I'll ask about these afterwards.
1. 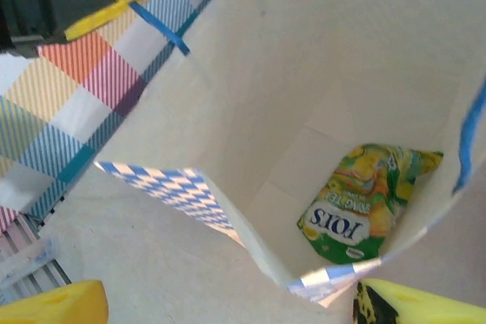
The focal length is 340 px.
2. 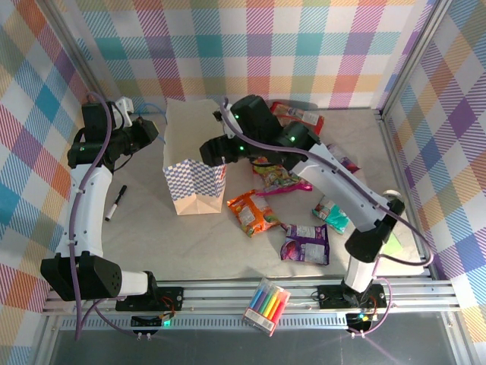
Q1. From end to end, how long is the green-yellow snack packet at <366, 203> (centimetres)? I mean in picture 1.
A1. 15.0

